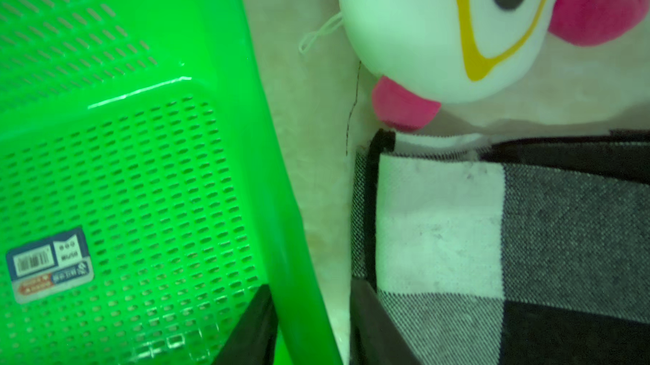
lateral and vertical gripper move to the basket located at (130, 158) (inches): 5.0 to the left and 0.6 up
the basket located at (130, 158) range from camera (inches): 6.8
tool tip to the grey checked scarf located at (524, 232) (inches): 5.7
